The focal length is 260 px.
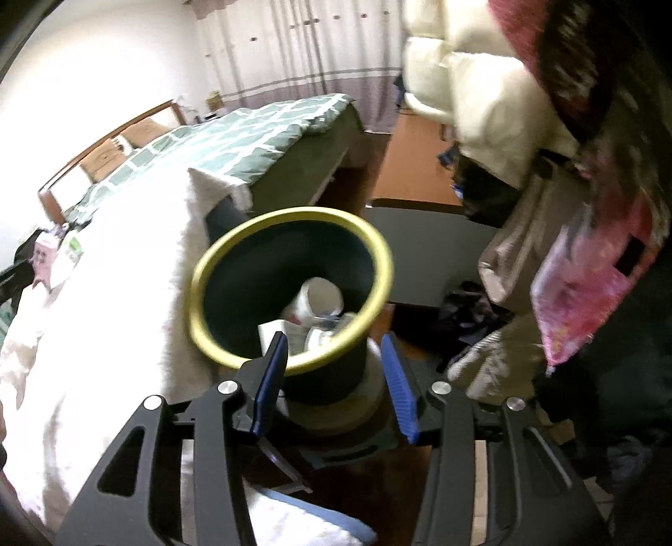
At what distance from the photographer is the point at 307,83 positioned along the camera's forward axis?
2.350m

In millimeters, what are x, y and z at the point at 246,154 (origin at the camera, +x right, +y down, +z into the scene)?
(-343, -476, 902)

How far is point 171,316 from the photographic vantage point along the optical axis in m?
0.204

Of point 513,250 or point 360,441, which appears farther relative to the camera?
point 360,441

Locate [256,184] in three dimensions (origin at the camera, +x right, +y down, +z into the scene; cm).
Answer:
(-28.2, -33.2, 87.8)

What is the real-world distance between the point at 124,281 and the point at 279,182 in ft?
2.874

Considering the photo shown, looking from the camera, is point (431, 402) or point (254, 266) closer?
point (431, 402)

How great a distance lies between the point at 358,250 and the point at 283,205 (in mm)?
816

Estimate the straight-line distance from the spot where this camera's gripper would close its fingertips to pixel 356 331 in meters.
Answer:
0.086

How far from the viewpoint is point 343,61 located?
2.079 m

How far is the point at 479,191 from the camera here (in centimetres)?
33.2

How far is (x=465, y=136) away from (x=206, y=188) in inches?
17.80

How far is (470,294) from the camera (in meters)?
0.636

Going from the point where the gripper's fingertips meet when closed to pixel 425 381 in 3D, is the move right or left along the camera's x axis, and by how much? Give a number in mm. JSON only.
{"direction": "right", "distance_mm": 31}

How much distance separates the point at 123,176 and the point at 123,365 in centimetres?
223.2

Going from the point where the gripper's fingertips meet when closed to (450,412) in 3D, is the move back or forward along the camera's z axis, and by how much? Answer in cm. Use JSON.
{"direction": "back", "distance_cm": 6.7}

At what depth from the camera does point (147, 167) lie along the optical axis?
4.850ft

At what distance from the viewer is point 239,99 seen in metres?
2.601

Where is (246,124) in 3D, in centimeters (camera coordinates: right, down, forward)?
(-61.0, -104.6, 151.2)

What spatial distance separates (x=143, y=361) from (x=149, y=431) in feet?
0.507

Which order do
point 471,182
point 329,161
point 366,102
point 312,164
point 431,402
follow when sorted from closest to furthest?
point 431,402 < point 471,182 < point 312,164 < point 329,161 < point 366,102

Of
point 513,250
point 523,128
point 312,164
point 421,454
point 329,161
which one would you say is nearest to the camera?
point 523,128

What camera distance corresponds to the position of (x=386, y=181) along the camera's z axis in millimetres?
637

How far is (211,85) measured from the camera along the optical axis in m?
2.509

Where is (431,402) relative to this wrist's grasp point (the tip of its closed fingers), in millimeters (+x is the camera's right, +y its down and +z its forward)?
(30, 5, -58)

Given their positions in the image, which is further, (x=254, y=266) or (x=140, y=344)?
(x=254, y=266)

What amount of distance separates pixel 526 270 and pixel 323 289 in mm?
287
